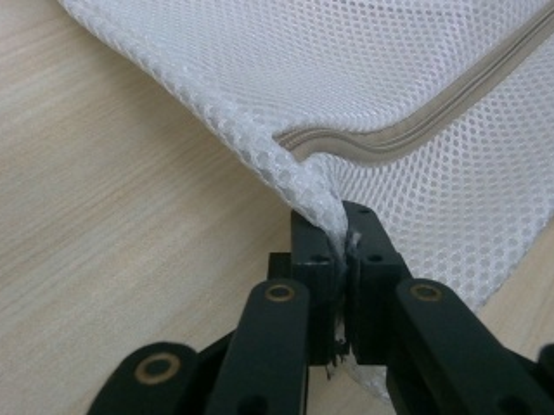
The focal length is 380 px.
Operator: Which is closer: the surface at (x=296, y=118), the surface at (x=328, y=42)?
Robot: surface at (x=296, y=118)
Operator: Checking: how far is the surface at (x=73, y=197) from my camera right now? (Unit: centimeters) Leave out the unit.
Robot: 12.8
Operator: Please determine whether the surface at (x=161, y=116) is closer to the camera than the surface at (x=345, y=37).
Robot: yes
